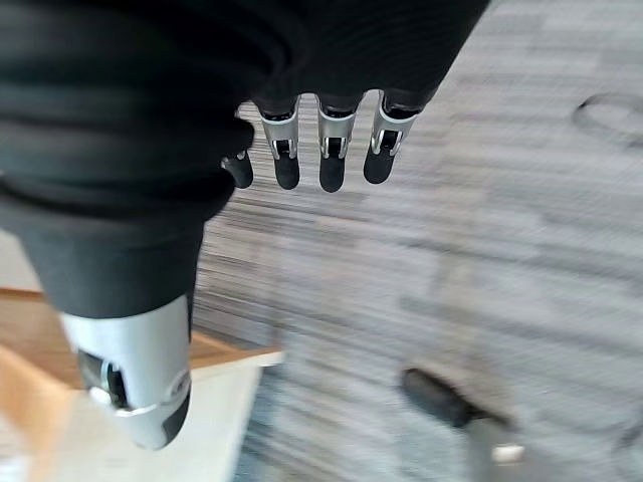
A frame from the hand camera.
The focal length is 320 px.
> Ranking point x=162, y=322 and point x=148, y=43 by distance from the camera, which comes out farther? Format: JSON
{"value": "point x=162, y=322"}
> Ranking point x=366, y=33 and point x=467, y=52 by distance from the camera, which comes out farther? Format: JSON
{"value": "point x=467, y=52"}
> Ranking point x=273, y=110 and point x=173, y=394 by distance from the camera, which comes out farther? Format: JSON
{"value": "point x=273, y=110"}
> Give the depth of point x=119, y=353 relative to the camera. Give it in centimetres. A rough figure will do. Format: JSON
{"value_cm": 7}
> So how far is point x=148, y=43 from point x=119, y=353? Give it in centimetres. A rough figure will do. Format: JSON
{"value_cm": 6}
